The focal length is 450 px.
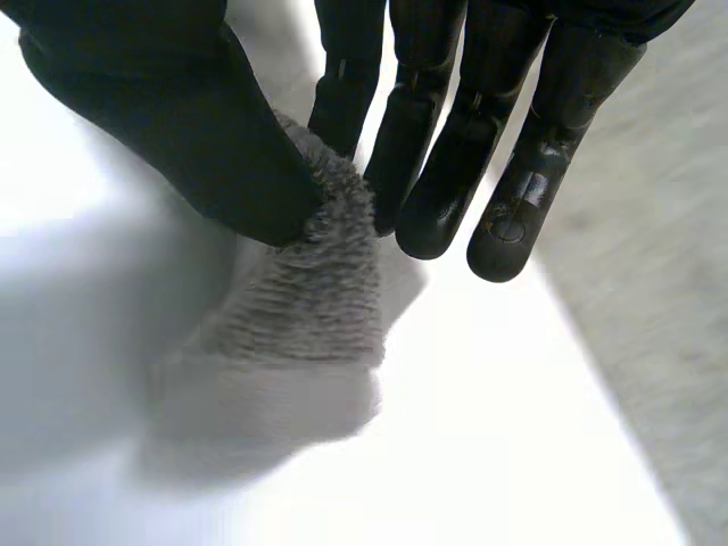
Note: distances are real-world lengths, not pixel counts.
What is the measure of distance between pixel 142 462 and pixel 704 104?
622mm

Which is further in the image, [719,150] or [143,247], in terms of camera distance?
[719,150]

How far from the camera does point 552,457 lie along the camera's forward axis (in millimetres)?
341

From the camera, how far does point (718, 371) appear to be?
505mm

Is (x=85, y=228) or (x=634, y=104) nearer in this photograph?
(x=85, y=228)

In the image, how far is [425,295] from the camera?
0.31m

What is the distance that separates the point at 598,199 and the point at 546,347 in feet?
0.74

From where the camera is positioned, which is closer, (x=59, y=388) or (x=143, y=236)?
(x=59, y=388)

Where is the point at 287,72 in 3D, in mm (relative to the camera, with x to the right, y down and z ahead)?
(-51, -139, 314)

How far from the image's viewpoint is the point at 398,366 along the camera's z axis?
0.25m

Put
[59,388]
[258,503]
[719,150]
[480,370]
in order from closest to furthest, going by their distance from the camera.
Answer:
1. [59,388]
2. [258,503]
3. [480,370]
4. [719,150]

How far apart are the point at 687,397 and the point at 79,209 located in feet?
2.08

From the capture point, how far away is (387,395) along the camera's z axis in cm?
22.7

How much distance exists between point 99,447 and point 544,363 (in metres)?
0.39

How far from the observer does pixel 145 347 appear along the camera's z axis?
14.4 centimetres

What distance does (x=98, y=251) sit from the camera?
14.5 cm

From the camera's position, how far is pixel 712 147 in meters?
0.49

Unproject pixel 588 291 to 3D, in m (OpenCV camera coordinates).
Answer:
(0.294, 0.029, 0.574)

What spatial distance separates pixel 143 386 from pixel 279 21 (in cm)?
29.9

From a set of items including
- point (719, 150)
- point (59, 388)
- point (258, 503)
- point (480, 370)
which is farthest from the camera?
point (719, 150)

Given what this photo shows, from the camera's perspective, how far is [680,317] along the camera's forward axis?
52.1 cm

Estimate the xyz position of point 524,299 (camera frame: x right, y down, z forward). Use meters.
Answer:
(0.173, 0.032, 0.470)

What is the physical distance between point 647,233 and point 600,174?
9.1 centimetres
